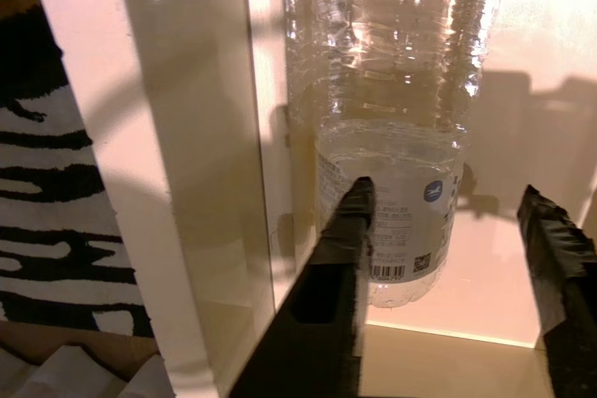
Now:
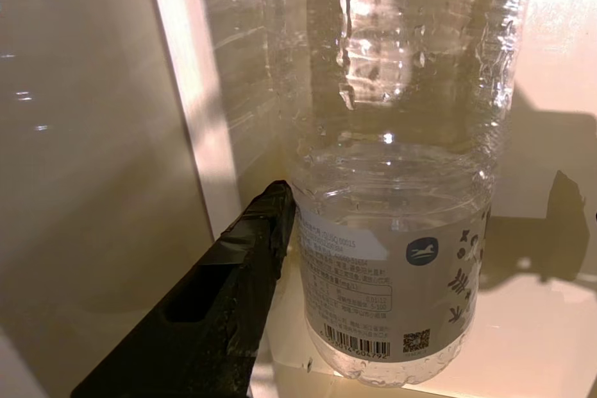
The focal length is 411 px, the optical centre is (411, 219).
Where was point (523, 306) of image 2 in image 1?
[494, 247]
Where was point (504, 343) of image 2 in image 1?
[478, 280]
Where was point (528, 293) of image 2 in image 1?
[498, 235]
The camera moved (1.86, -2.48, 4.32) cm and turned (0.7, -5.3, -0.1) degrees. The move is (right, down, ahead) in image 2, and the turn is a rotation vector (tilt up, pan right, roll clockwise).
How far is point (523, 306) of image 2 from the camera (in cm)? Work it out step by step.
Same point in image 1: (494, 247)
Lens distortion: small
Without the rotation = (494, 247) rotated by (-0.7, 5.3, 0.1) degrees = (534, 253)
Parallax in y = 253 − 306 = -53 px
Pixels from centre = 253 − 219 = 34 px
Depth = (focal length × move down − pixels from centre × move ahead) ÷ parallax = (411 × (-2.48) − 34 × 4.32) ÷ (-53) = (-1019.28 − 146.88) ÷ (-53) = -1166.16 ÷ (-53) = 22.0 cm
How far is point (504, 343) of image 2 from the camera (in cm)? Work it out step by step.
Same point in image 1: (478, 280)
Lens distortion: small
Without the rotation = (478, 280) rotated by (-0.7, 5.3, 0.1) degrees = (518, 287)
Parallax in y = 287 − 343 = -56 px
Pixels from centre = 287 − 219 = 68 px
Depth = (focal length × move down − pixels from centre × move ahead) ÷ parallax = (411 × (-2.48) − 68 × 4.32) ÷ (-56) = (-1019.28 − 293.76) ÷ (-56) = -1313.04 ÷ (-56) = 23.4 cm
